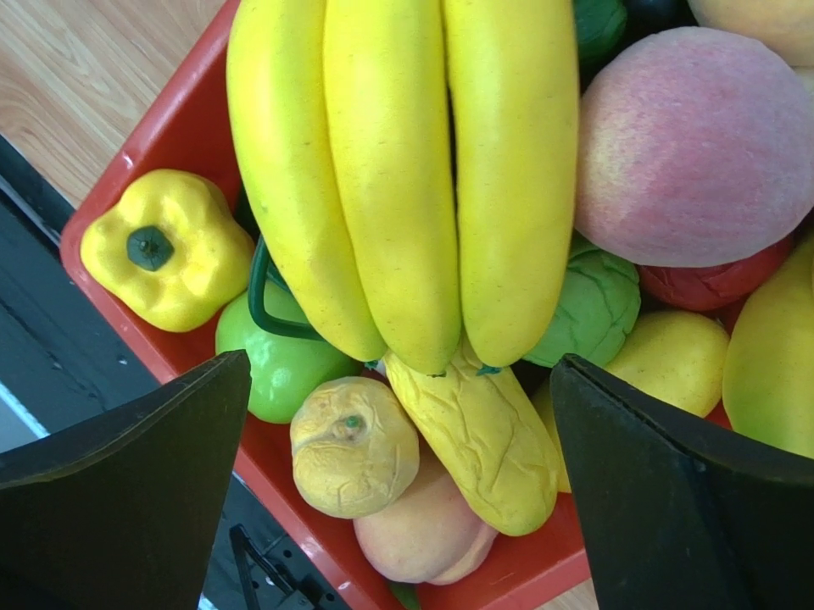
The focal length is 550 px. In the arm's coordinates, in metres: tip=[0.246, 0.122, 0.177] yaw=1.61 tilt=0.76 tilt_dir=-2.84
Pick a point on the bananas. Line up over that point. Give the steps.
Bananas: at (398, 164)
Going straight down, the gripper lands at: (426, 334)
Gap right in the image ~ -0.003 m
Gap up in the image ~ 0.055 m
Image right, in the arm's axes = (cos(yaw), sin(yaw)) = (cos(1.61), sin(1.61)) = (-0.039, 0.999)
Image up, in the arm's axes = (-sin(yaw), cos(yaw)) = (-0.999, -0.039)
Move = gap right * image right + gap up * image up = -0.003 * (-0.039, 0.999) + 0.055 * (-0.999, -0.039) = (-0.055, -0.005) m
Target = tip + move = (0.246, 0.122) + (-0.055, -0.005) = (0.191, 0.117) m
Length of the move = sqrt((-0.055)**2 + (-0.005)**2) = 0.055 m
Lined up before the move (within 0.02 m)? 0.055 >= 0.02, so no
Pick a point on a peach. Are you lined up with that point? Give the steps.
Peach: at (698, 146)
Going straight down, the gripper lands at: (426, 334)
Gap right in the image ~ 0.078 m
Gap up in the image ~ 0.059 m
Image right, in the arm's axes = (cos(yaw), sin(yaw)) = (cos(1.61), sin(1.61)) = (-0.039, 0.999)
Image up, in the arm's axes = (-sin(yaw), cos(yaw)) = (-0.999, -0.039)
Move = gap right * image right + gap up * image up = 0.078 * (-0.039, 0.999) + 0.059 * (-0.999, -0.039) = (-0.062, 0.076) m
Target = tip + move = (0.246, 0.122) + (-0.062, 0.076) = (0.184, 0.198) m
Length of the move = sqrt((-0.062)**2 + 0.076**2) = 0.098 m
Lined up (within 0.02 m)? 0.098 >= 0.02, so no
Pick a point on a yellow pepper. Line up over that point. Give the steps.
Yellow pepper: at (162, 247)
Going straight down, the gripper lands at: (426, 334)
Gap right in the image ~ -0.132 m
Gap up in the image ~ 0.027 m
Image right, in the arm's axes = (cos(yaw), sin(yaw)) = (cos(1.61), sin(1.61)) = (-0.039, 0.999)
Image up, in the arm's axes = (-sin(yaw), cos(yaw)) = (-0.999, -0.039)
Move = gap right * image right + gap up * image up = -0.132 * (-0.039, 0.999) + 0.027 * (-0.999, -0.039) = (-0.022, -0.133) m
Target = tip + move = (0.246, 0.122) + (-0.022, -0.133) = (0.224, -0.011) m
Length of the move = sqrt((-0.022)**2 + (-0.133)**2) = 0.135 m
Lined up before the move (within 0.02 m)? 0.135 >= 0.02, so no
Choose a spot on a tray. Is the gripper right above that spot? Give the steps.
Tray: at (156, 146)
Going straight down, the gripper lands at: (426, 334)
Gap right in the image ~ -0.141 m
Gap up in the image ~ 0.075 m
Image right, in the arm's axes = (cos(yaw), sin(yaw)) = (cos(1.61), sin(1.61)) = (-0.039, 0.999)
Image up, in the arm's axes = (-sin(yaw), cos(yaw)) = (-0.999, -0.039)
Move = gap right * image right + gap up * image up = -0.141 * (-0.039, 0.999) + 0.075 * (-0.999, -0.039) = (-0.069, -0.144) m
Target = tip + move = (0.246, 0.122) + (-0.069, -0.144) = (0.177, -0.022) m
Length of the move = sqrt((-0.069)**2 + (-0.144)**2) = 0.160 m
Lined up (within 0.02 m)? 0.160 >= 0.02, so no
